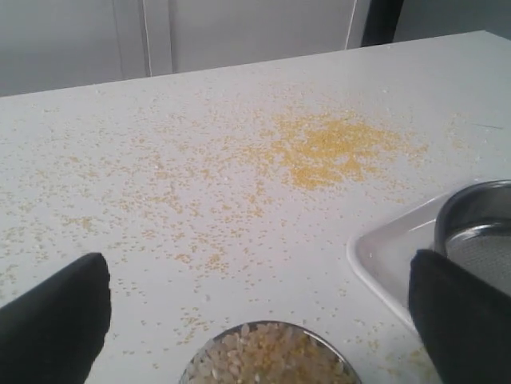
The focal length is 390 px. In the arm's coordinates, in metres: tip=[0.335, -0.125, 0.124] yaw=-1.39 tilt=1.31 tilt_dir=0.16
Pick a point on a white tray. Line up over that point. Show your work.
White tray: pixel (380, 255)
Going straight down, the gripper lands at: (248, 356)
Offset right in the picture ≈ 0.102 m
Offset up in the picture ≈ 0.124 m
Picture right, in the arm's axes = (cos(yaw), sin(yaw)) = (cos(-1.39), sin(-1.39)) = (0.180, -0.984)
Picture up, in the arm's axes = (-sin(yaw), cos(yaw)) = (0.984, 0.180)
Move = offset right × picture right + offset up × picture up = 0.102 × (0.180, -0.984) + 0.124 × (0.984, 0.180) = (0.140, -0.078) m
Goal = tip + move = (0.335, -0.125) + (0.140, -0.078) = (0.475, -0.203) m
Length of the move = √(0.140² + (-0.078)²) = 0.160 m
Lined up to begin with (within 0.02 m)? 0.160 ≥ 0.02, so no
